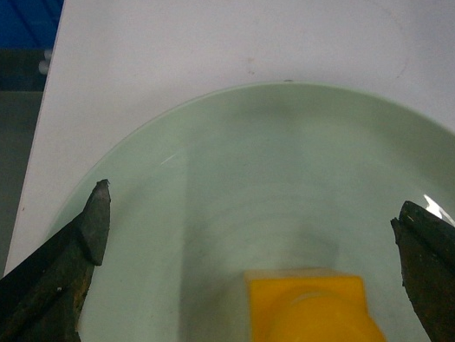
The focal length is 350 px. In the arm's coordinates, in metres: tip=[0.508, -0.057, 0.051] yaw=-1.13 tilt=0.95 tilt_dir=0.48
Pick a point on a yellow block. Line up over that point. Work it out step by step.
Yellow block: at (311, 305)
Where the gripper would land: (247, 237)
Error right in the image ≈ 0.015 m
Error up in the image ≈ -0.022 m
Image right, in the arm's axes = (cos(yaw), sin(yaw)) = (cos(-1.13), sin(-1.13)) = (0.427, -0.904)
Image up, in the arm's axes = (-sin(yaw), cos(yaw)) = (0.904, 0.427)
Move = error right × image right + error up × image up = 0.015 × (0.427, -0.904) + (-0.022) × (0.904, 0.427) = (-0.013, -0.023) m
New position = tip + move = (0.508, -0.057) + (-0.013, -0.023) = (0.495, -0.080) m
Length of the move = √((-0.013)² + (-0.023)²) = 0.026 m
Already lined up (within 0.02 m)? 0.026 ≥ 0.02, so no
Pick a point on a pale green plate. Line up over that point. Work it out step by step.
Pale green plate: at (278, 174)
Where the gripper would land: (247, 237)
Error right in the image ≈ 0.013 m
Error up in the image ≈ 0.024 m
Image right, in the arm's axes = (cos(yaw), sin(yaw)) = (cos(-1.13), sin(-1.13)) = (0.427, -0.904)
Image up, in the arm's axes = (-sin(yaw), cos(yaw)) = (0.904, 0.427)
Move = error right × image right + error up × image up = 0.013 × (0.427, -0.904) + 0.024 × (0.904, 0.427) = (0.027, -0.002) m
New position = tip + move = (0.508, -0.057) + (0.027, -0.002) = (0.535, -0.059) m
Length of the move = √(0.027² + (-0.002)²) = 0.027 m
Already lined up (within 0.02 m)? 0.027 ≥ 0.02, so no
